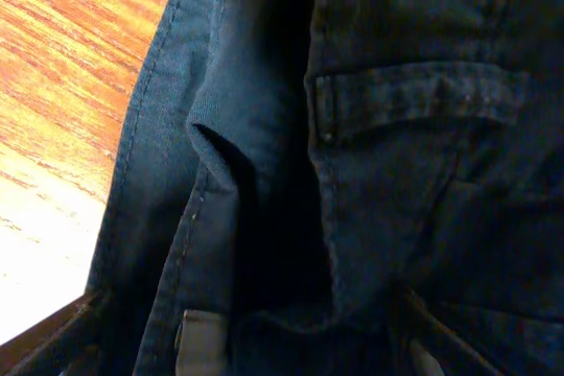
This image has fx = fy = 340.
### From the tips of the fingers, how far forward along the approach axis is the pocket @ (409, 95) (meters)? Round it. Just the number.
0.03

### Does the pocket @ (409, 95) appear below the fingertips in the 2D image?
no

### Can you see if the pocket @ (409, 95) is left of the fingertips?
no

